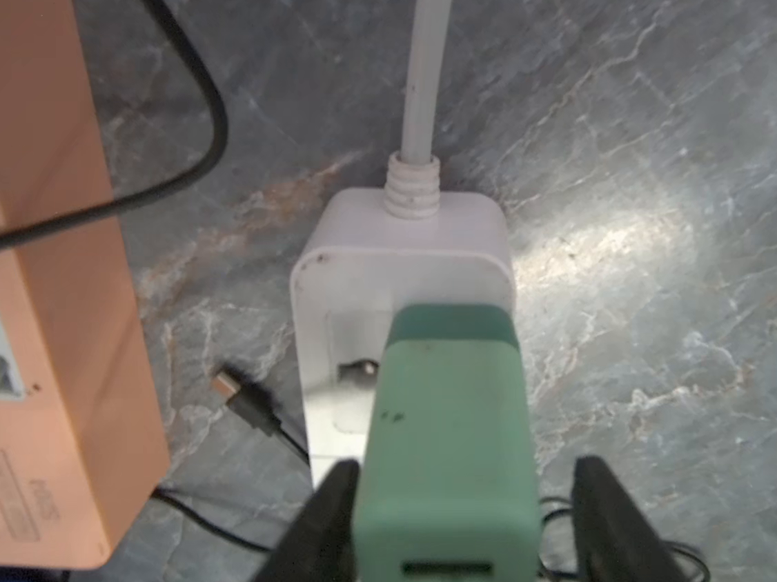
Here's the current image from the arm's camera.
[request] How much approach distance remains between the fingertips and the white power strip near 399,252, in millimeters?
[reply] 20 mm
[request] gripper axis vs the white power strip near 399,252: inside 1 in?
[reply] no
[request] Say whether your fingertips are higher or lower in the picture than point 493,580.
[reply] higher
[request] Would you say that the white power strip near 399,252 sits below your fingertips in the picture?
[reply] no
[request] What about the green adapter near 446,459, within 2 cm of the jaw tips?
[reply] no
